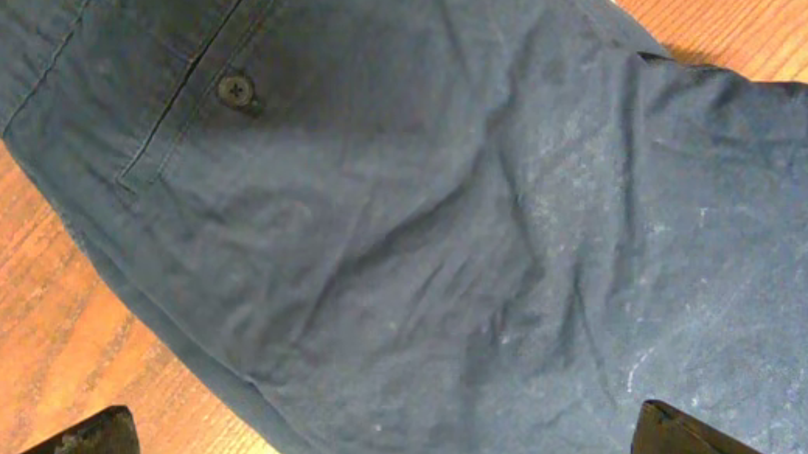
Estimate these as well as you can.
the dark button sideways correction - 0.069 meters to the left
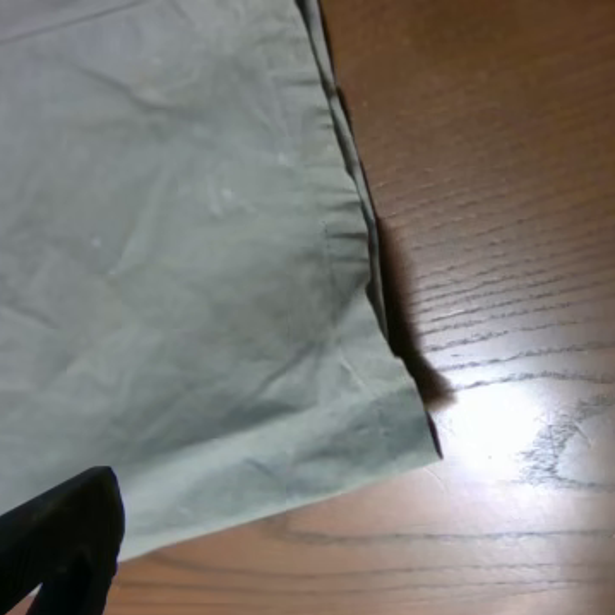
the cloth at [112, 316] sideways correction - 0.135 meters to the left
